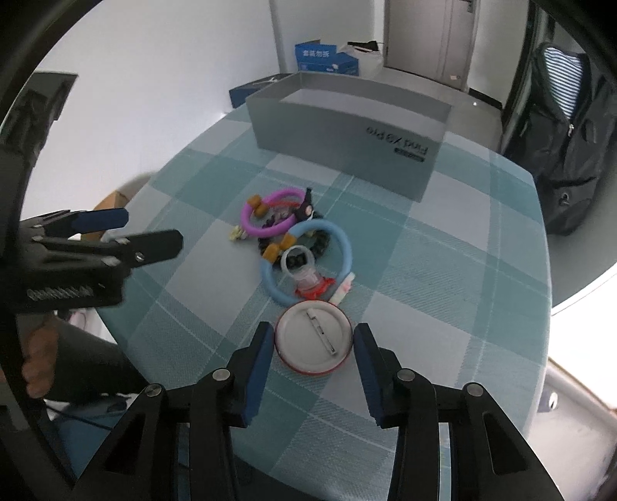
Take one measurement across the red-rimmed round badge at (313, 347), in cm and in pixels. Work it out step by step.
Real size ~ 4.0 cm
Endpoints: (313, 300), (313, 375)
Size in pixels = 375 - 300 = 75 px
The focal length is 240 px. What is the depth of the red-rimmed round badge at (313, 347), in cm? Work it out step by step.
Distance from the camera = focal length * real size / size in pixels = 240 * 4.0 / 75 = 12.8 cm
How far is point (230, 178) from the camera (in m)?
0.213
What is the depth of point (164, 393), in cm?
6.2
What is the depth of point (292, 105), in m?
0.165
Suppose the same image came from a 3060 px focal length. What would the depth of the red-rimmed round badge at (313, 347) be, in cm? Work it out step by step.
Distance from the camera = focal length * real size / size in pixels = 3060 * 4.0 / 75 = 163.2 cm
